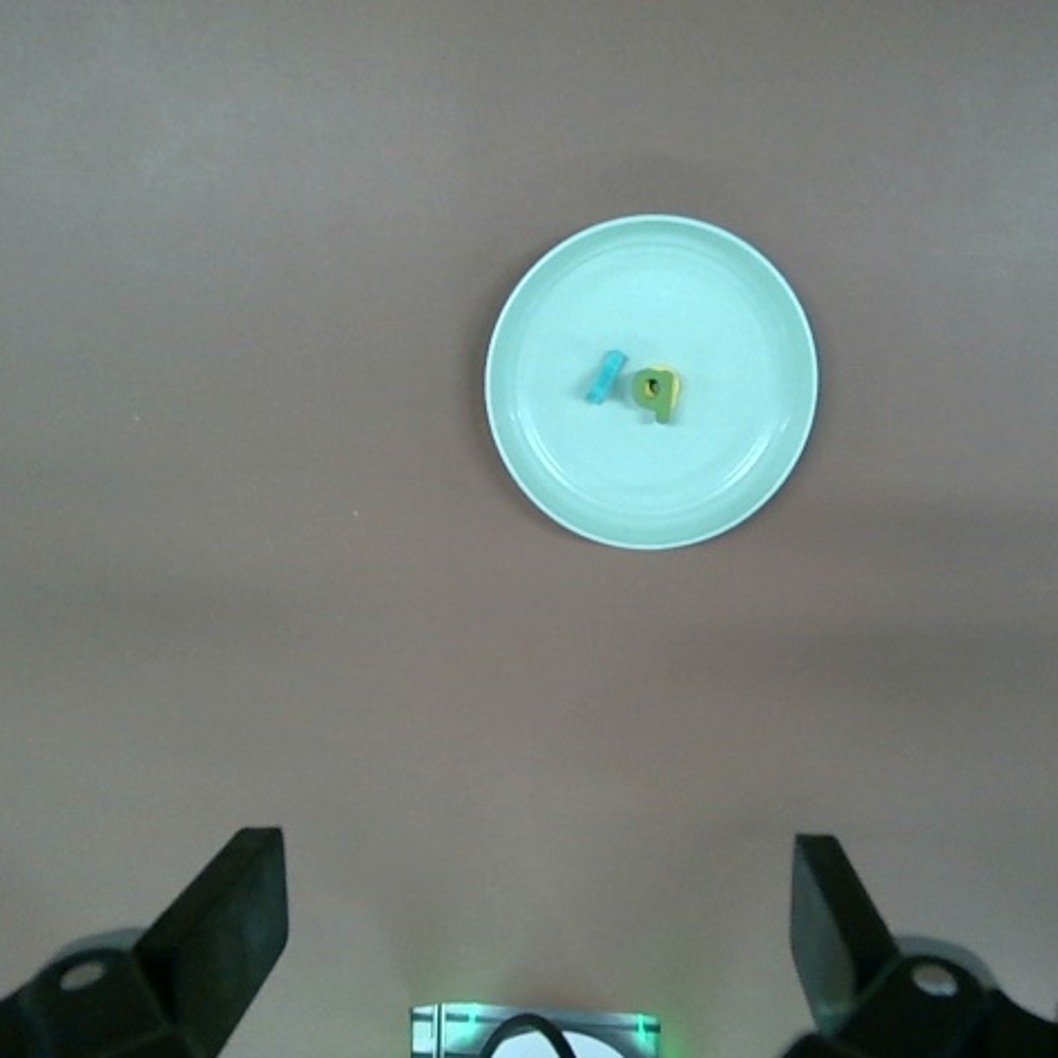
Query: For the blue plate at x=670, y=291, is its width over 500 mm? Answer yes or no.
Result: No.
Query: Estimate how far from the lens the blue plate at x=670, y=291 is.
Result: It's roughly 51.8 cm from the lens.
